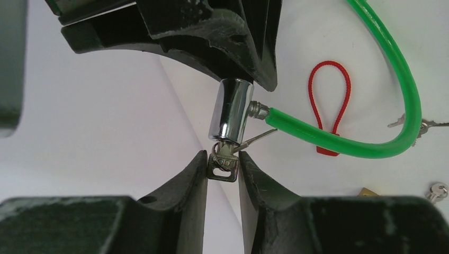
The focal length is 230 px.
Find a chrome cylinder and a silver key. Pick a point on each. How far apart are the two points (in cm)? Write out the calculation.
Chrome cylinder: at (234, 96), depth: about 13.9 cm
Silver key: at (438, 189), depth: about 27.1 cm
Gap across the image: about 26.7 cm
Depth gap = 27.1 - 13.9 = 13.2 cm
Distance = sqrt(gap across the image^2 + depth gap^2) = sqrt(26.7^2 + 13.2^2) = 29.8 cm
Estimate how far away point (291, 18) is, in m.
0.327
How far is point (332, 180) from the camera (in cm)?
38.4
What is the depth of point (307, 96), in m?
0.357
